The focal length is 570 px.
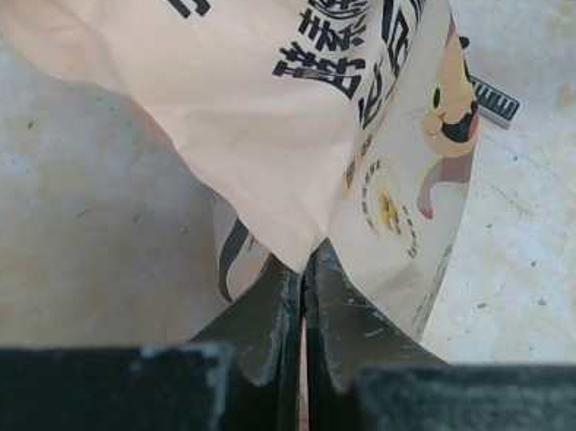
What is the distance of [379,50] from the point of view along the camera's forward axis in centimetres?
14.5

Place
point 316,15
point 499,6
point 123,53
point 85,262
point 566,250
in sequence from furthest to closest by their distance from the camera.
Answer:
point 499,6 → point 566,250 → point 85,262 → point 316,15 → point 123,53

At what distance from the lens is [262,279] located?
0.370 ft

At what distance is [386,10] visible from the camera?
152 mm

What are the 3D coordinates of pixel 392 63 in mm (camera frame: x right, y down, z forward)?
(29, -41, 153)

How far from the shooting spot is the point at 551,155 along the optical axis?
38.8 centimetres

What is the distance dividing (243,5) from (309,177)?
48 mm

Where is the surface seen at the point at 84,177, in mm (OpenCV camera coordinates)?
(-122, -23, 344)

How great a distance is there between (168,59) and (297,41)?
3.6 cm

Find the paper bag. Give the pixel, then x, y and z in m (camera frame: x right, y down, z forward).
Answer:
(268,46), at (-0.005, -0.041, 0.136)

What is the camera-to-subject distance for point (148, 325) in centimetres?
30.8

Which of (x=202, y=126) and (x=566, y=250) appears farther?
(x=566, y=250)

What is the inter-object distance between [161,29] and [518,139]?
0.330 m

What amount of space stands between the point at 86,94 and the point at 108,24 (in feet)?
0.909

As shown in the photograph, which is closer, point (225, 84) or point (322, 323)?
point (322, 323)

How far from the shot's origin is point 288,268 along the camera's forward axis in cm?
11.9

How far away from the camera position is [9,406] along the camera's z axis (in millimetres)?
34

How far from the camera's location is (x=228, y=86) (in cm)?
12.5
